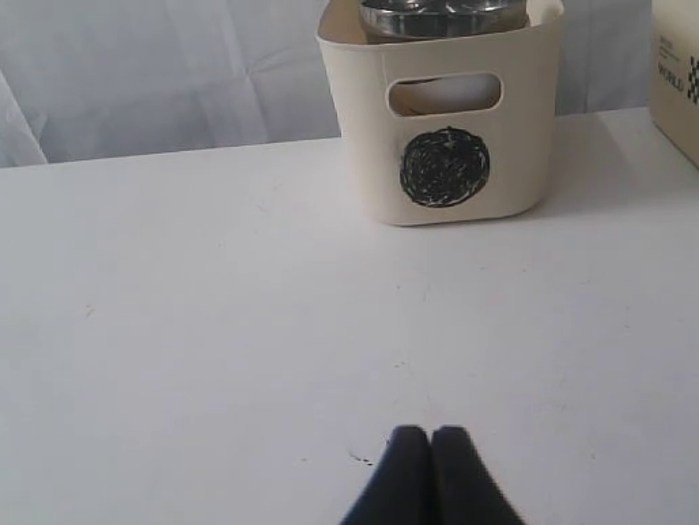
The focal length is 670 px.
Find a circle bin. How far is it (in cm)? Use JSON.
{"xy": [430, 162], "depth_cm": 48.8}
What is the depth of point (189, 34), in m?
0.721
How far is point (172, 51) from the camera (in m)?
0.730
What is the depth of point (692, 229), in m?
0.492
